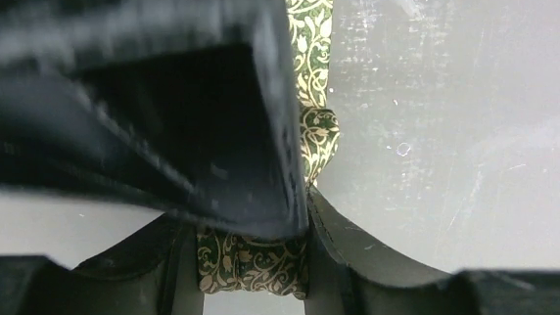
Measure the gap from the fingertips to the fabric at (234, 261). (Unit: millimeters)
The fingertips are 39 millimetres from the fabric.
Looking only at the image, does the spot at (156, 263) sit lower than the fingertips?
Yes.
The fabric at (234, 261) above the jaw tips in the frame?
No.
